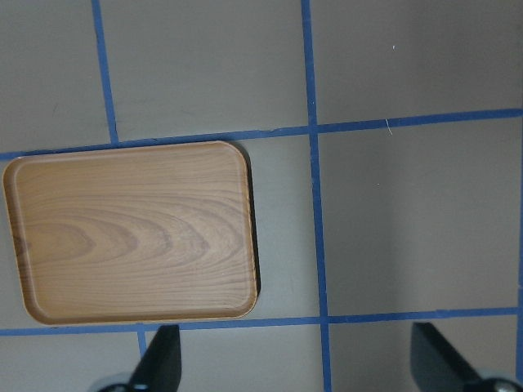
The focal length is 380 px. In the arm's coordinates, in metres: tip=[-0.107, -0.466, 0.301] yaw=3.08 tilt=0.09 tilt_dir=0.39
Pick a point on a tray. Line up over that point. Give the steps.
Tray: pixel (129, 234)
Where the gripper would land: (293, 208)
Gap right in the picture ≈ -0.209 m
Gap up in the picture ≈ -0.035 m
Picture right, in the arm's axes = (cos(yaw), sin(yaw)) = (cos(3.08), sin(3.08)) = (-0.998, 0.062)
Picture up, in the arm's axes = (-sin(yaw), cos(yaw)) = (-0.062, -0.998)
Move = gap right · picture right + gap up · picture up = -0.209 · (-0.998, 0.062) + (-0.035) · (-0.062, -0.998) = (0.211, 0.022) m
New position = tip + move = (-0.107, -0.466) + (0.211, 0.022) = (0.104, -0.444) m
Length of the move = √(0.211² + 0.022²) = 0.212 m
Lined up to begin with (within 0.02 m)? 0.212 ≥ 0.02, so no
